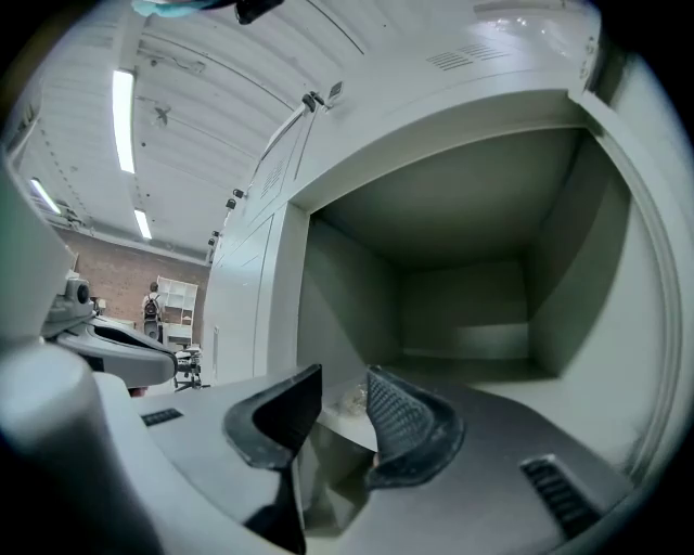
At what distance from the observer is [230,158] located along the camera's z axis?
126.8 cm

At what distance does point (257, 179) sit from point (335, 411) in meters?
0.436

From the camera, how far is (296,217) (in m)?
0.155

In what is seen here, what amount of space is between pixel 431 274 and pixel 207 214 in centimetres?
304.8

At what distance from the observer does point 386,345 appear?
336mm

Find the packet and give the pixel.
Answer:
(354, 400)

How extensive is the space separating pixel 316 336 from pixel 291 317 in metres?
0.064

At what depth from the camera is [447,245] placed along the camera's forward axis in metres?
0.262

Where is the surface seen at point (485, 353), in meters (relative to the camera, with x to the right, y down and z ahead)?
(0.315, 0.166, 0.292)

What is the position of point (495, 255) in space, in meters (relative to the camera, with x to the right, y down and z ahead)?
(0.319, -0.056, 0.283)

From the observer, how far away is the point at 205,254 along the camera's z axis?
10.106ft

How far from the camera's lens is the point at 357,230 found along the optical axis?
23.9 cm

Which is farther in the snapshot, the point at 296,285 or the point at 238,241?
the point at 238,241

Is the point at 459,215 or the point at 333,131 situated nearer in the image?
the point at 333,131

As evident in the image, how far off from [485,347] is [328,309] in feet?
1.209

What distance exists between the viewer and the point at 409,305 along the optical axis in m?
0.429

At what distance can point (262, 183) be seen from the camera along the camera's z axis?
0.835 feet

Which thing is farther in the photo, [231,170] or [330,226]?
[231,170]
